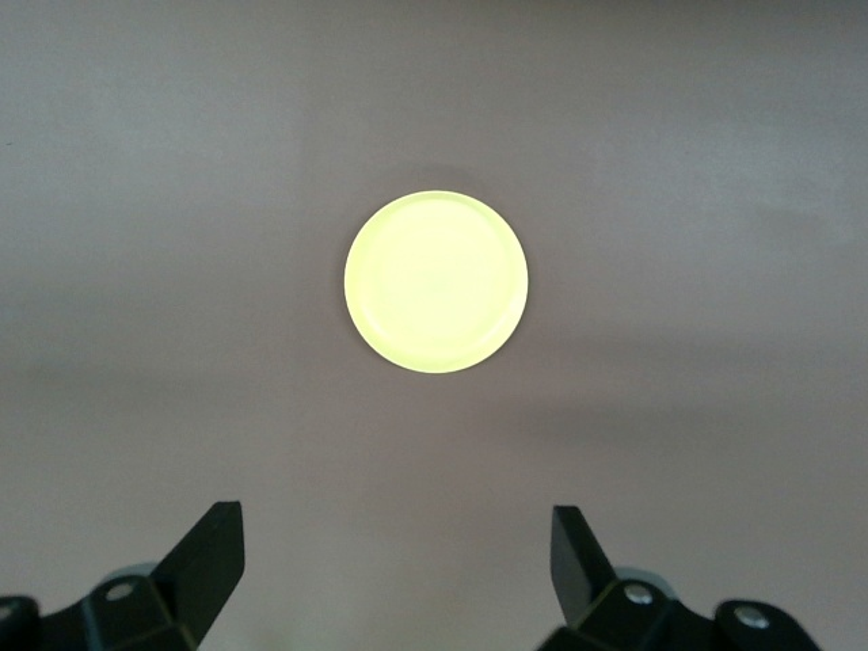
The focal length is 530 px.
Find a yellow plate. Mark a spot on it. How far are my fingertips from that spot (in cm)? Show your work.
Where the fingertips would meet: pixel (402, 518), depth ≈ 16.4 cm
Yellow plate: pixel (437, 281), depth ≈ 54.3 cm
Ahead = object depth - fingertip depth = 54.3 - 16.4 = 37.9 cm
Right of the fingertips ≈ 1.1 cm
Down from the fingertips ≈ -10.7 cm
Straight-line distance = √(ahead² + right² + down²) = √(37.9² + 1.1² + (-10.7)²) = 39.4 cm
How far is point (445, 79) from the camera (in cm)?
50.8
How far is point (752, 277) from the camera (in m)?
0.56
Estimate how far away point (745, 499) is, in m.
0.60
